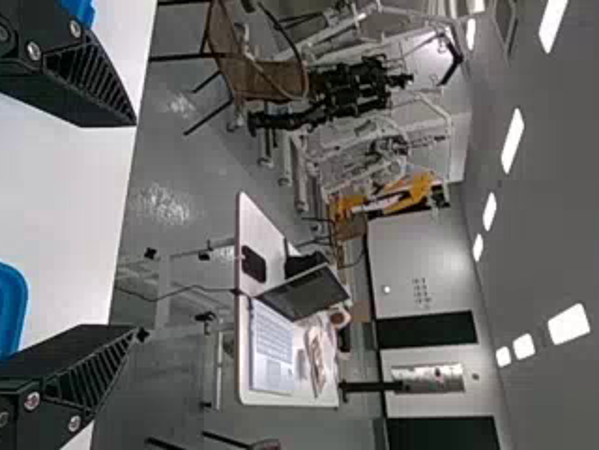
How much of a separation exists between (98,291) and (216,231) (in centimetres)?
209.9

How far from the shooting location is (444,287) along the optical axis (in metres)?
7.261

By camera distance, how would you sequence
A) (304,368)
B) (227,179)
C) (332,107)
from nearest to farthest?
(304,368)
(227,179)
(332,107)

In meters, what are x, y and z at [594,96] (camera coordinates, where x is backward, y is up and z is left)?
(-3.161, 0.969, -2.217)

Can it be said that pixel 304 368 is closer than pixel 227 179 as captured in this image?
Yes

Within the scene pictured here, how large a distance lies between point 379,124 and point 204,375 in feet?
12.678

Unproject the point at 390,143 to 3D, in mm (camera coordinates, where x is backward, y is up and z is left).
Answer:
(-4378, 868, -958)

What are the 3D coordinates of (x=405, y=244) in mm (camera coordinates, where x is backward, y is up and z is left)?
(-7454, -354, -1895)

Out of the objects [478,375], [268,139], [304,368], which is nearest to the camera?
[304,368]

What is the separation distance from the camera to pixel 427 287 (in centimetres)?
733.0

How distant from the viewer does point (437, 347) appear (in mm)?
7259

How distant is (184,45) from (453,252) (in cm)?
602.7

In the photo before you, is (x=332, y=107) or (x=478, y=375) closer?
(x=332, y=107)

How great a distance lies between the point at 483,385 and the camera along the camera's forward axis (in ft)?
23.211

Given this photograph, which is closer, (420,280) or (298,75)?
(298,75)

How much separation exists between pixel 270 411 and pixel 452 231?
530.9 cm

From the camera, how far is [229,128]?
303.3 cm

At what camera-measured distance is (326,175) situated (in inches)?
225.37

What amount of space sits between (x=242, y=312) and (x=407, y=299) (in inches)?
266.29

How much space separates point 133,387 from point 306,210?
3.382 metres

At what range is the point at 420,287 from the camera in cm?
736.3

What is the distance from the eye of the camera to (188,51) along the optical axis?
8.473 feet

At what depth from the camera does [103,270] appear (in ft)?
1.708
